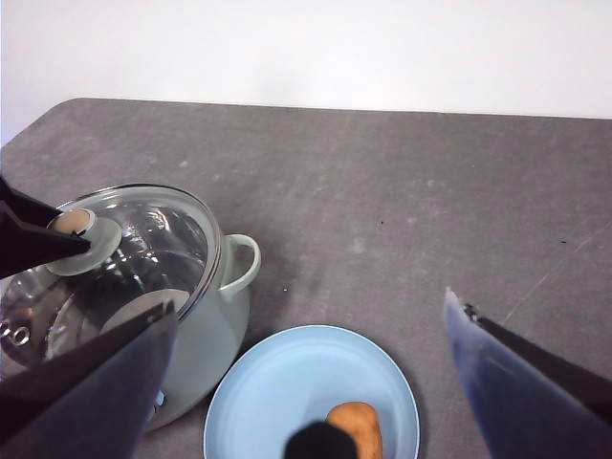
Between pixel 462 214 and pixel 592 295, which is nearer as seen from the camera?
pixel 592 295

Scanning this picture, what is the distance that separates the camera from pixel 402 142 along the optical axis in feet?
2.365

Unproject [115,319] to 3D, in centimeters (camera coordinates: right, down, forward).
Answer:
(-24.4, 11.3, 53.3)

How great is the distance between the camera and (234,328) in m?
0.444

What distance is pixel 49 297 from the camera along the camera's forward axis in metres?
0.472

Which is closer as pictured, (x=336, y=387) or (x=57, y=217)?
(x=57, y=217)

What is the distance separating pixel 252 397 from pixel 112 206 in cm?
26.1

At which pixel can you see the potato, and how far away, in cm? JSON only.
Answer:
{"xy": [356, 427], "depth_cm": 36.3}

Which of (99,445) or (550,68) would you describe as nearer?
(99,445)

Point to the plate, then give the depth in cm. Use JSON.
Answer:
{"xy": [287, 382], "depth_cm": 45.2}

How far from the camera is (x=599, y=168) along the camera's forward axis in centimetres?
61.7

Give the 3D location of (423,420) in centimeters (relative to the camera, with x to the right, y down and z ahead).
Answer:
(10.4, 18.4, 41.4)

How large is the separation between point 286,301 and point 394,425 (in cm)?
18.7

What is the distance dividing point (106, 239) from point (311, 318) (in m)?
0.237

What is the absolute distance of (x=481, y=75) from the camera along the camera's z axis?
707 mm

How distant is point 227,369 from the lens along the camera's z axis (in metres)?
0.447

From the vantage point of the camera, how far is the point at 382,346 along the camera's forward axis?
0.471 meters

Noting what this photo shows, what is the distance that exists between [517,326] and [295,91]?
0.576 metres

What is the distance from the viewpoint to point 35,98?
103.9 cm

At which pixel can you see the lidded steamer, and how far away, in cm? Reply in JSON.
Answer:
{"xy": [215, 336], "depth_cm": 41.4}
